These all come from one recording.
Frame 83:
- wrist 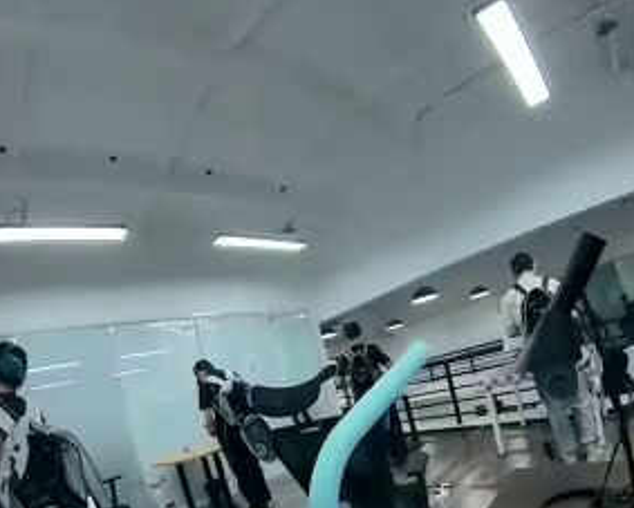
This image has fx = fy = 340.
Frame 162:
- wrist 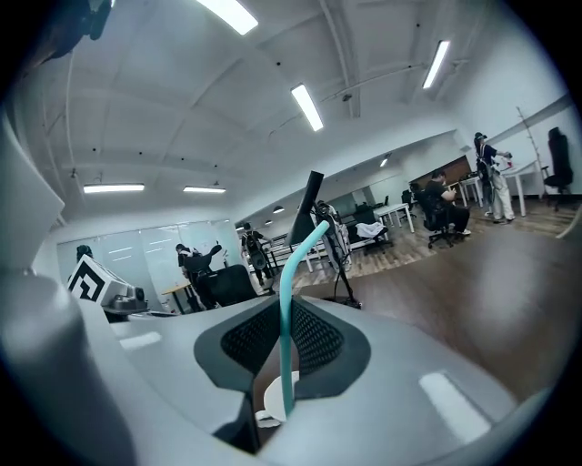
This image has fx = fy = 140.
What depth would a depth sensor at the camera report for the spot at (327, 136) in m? 3.31m.
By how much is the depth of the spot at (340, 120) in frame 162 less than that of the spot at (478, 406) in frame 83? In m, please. 0.65m.
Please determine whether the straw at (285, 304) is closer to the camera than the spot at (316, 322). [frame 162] No.
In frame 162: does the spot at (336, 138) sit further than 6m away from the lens No.
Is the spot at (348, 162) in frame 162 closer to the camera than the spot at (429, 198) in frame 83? Yes.
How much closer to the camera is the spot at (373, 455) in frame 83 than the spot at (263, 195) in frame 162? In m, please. 3.52m.
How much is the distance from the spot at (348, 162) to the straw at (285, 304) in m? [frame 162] 4.05m.
